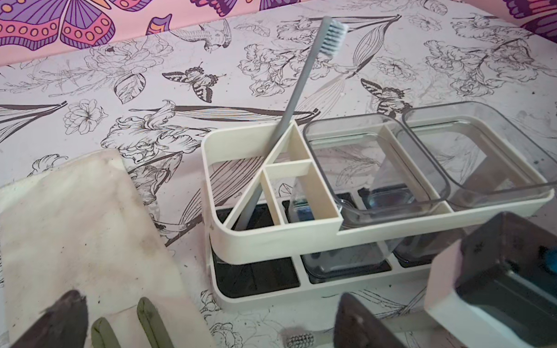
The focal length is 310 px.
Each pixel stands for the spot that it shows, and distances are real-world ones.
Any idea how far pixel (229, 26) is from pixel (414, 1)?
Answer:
About 0.396 metres apart.
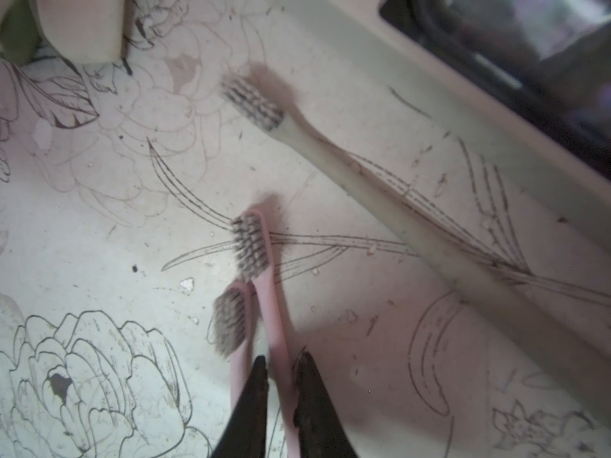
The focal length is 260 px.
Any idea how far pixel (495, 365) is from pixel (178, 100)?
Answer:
About 0.135 metres apart.
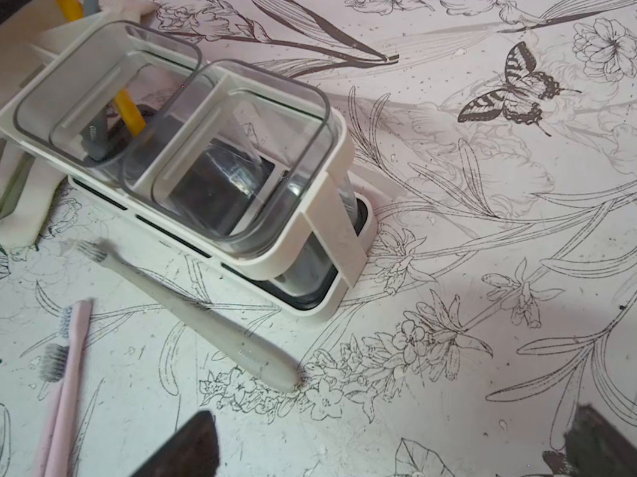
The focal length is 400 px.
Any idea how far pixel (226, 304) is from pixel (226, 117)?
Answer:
About 0.115 metres apart.
